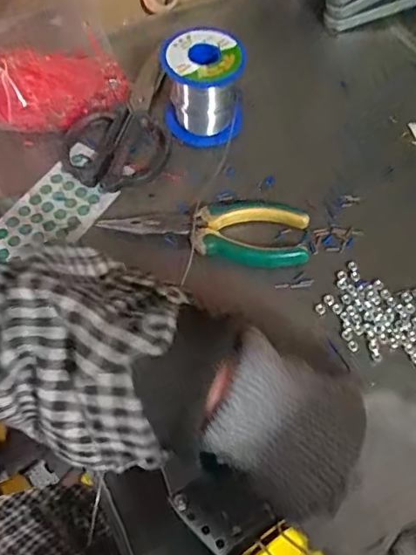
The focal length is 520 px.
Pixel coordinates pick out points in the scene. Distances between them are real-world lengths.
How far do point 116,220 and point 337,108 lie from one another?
9.13 inches

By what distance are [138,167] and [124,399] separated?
272 mm

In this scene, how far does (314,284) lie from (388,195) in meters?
0.112

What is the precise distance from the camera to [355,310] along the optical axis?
1.191ft

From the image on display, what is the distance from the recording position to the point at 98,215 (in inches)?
16.24

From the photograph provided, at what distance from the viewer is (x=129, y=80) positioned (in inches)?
18.87

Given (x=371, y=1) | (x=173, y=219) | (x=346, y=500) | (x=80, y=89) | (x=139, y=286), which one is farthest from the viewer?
(x=371, y=1)

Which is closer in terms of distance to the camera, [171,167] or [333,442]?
[333,442]

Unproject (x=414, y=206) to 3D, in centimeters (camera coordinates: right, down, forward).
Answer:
(16.6, -5.7, 41.5)

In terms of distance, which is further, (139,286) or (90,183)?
(90,183)

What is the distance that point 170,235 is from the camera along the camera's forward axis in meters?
0.391

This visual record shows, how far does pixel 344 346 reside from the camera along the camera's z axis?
1.146 ft

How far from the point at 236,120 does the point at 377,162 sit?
0.408ft

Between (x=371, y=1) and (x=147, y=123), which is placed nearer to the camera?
(x=147, y=123)

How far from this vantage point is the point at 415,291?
14.52 inches

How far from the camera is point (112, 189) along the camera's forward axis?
0.417 metres

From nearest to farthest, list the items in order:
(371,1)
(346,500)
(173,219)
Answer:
1. (346,500)
2. (173,219)
3. (371,1)

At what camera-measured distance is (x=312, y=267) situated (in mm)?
378

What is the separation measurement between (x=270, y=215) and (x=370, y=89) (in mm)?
196

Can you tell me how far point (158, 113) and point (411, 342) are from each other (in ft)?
0.922

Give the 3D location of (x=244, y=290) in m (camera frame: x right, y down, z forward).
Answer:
(0.027, 0.009, 0.372)

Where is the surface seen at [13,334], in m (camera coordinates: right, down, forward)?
(-0.076, 0.022, 0.201)

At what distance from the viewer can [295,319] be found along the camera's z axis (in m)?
0.361
